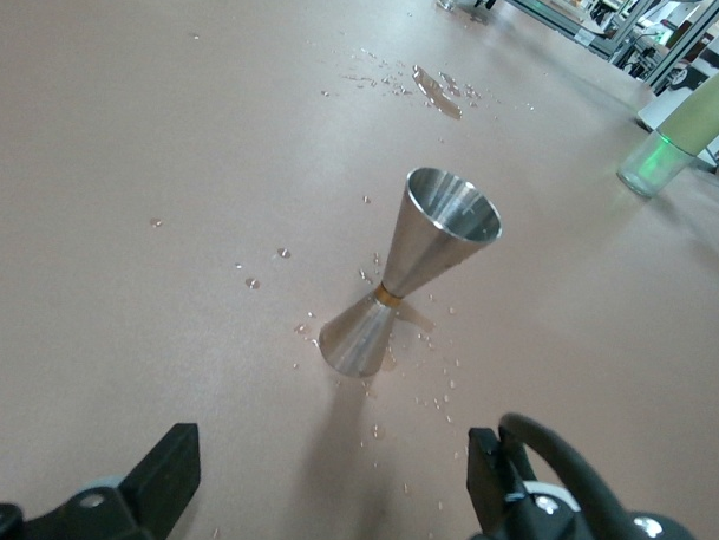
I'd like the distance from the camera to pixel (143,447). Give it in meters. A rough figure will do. 0.19 m
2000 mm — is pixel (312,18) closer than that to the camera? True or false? true
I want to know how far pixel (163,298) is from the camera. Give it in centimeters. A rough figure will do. 25 cm
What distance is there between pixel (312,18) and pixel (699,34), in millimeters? 1539 mm
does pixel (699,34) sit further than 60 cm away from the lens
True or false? true
